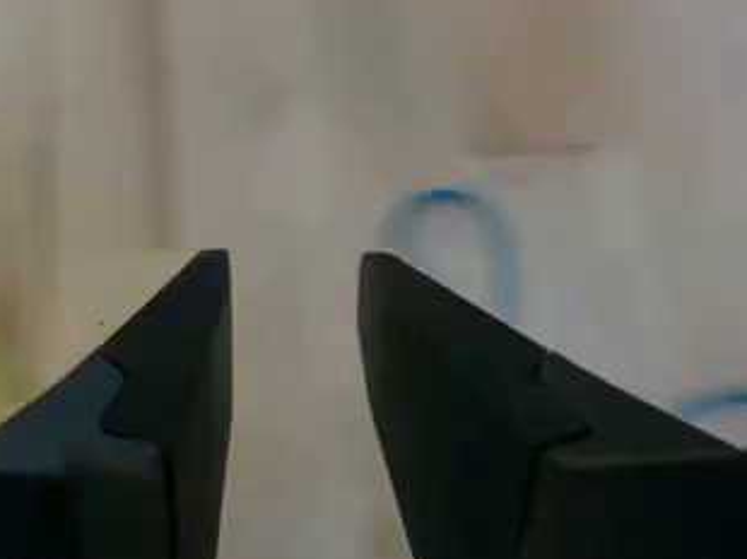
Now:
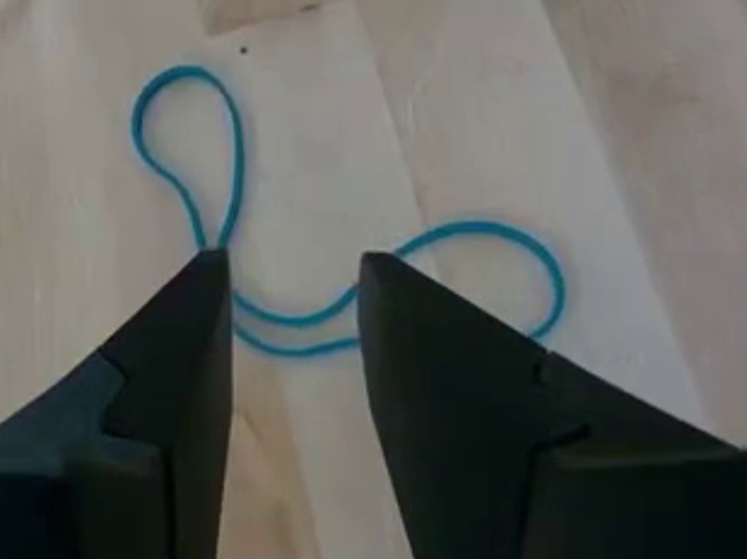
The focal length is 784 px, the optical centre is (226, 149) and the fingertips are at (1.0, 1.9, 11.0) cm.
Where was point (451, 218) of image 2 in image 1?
[729, 384]
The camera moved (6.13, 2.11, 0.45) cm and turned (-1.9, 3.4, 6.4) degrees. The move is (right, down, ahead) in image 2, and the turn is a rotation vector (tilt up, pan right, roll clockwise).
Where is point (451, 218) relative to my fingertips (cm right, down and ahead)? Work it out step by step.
Same point in image 1: (729, 384)
Lens distortion: small
Corrected for the turn = (729, 384) rotated by (1.9, -3.4, -6.4) degrees = (682, 296)
Parallax in x = 682 − 451 = 231 px
Pixels from centre = 682 − 226 = 456 px
Depth = (focal length × move right − pixels from centre × move ahead) / parallax = (784 × 6.13 − 456 × 0.45) / 231 = (4805.92 − 205.2) / 231 = 4600.72 / 231 = 19.9 cm
Right of the camera = (x − centre x) × depth / focal length = (451 − 226) × 19.9 / 784 = 5.7 cm
Down from the camera = (y − centre y) × depth / focal length = (218 − 149) × 19.9 / 784 = 1.8 cm
From the fingertips = (right, down, depth) − fingertips = (5.7, 1.8, 19.9) − (1.0, 1.9, 11.0) = (4.7, -0.1, 8.9) cm
Between the fingers? no
